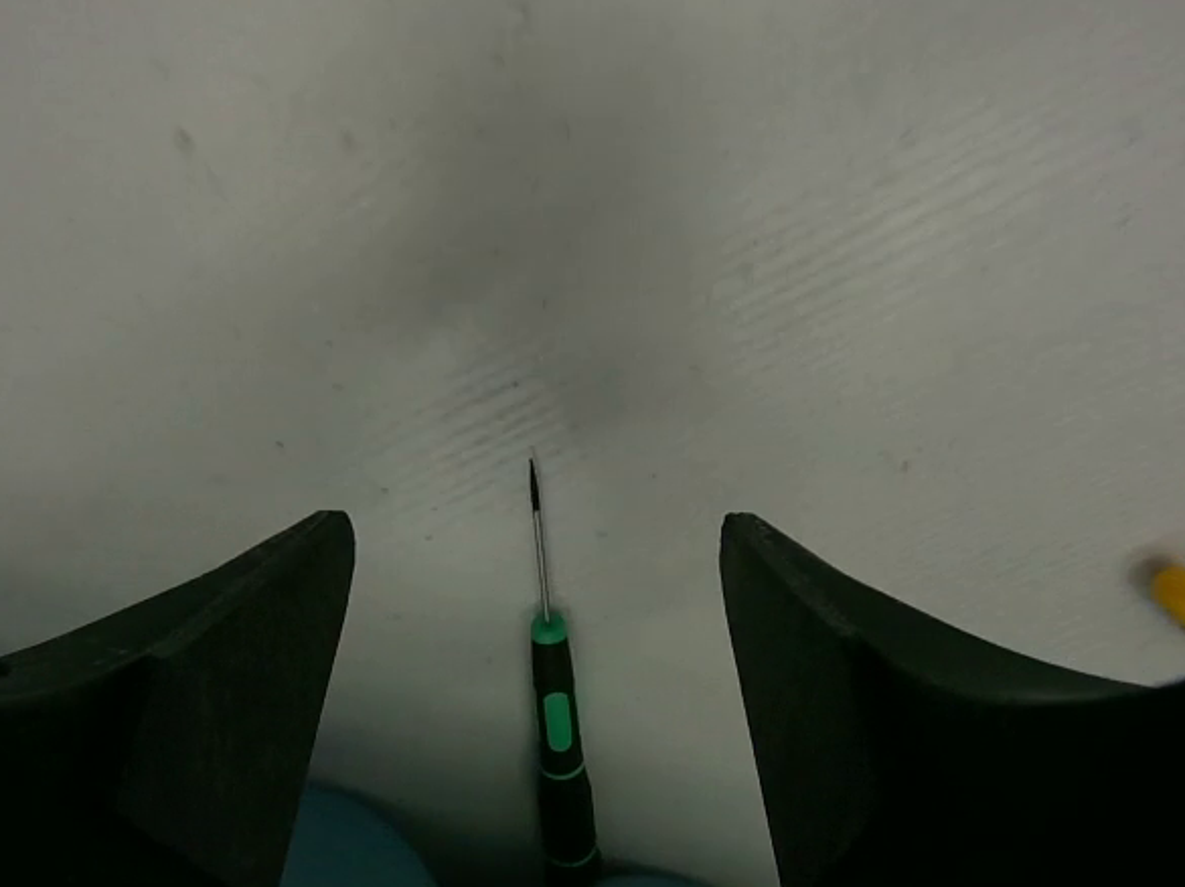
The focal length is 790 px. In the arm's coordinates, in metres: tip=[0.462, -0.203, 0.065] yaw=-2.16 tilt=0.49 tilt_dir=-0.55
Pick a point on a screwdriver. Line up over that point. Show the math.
Screwdriver: at (566, 804)
Where the gripper would land: (544, 438)
Error right in the picture ≈ 0.004 m
Error up in the picture ≈ -0.116 m
Picture right, in the arm's axes = (cos(yaw), sin(yaw)) = (cos(-2.16), sin(-2.16)) = (-0.556, -0.831)
Picture up, in the arm's axes = (-sin(yaw), cos(yaw)) = (0.831, -0.556)
Move = error right · picture right + error up · picture up = 0.004 · (-0.556, -0.831) + (-0.116) · (0.831, -0.556) = (-0.099, 0.061) m
Target = tip + move = (0.462, -0.203) + (-0.099, 0.061) = (0.363, -0.142) m
Length of the move = √((-0.099)² + 0.061²) = 0.116 m
Lined up already (within 0.02 m)? 0.116 ≥ 0.02, so no
